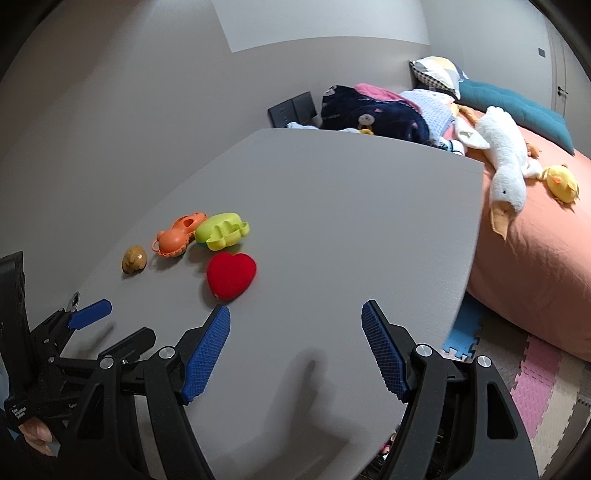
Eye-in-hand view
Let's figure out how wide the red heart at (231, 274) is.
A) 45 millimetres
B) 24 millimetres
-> A) 45 millimetres
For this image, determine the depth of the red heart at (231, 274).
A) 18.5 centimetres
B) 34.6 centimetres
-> A) 18.5 centimetres
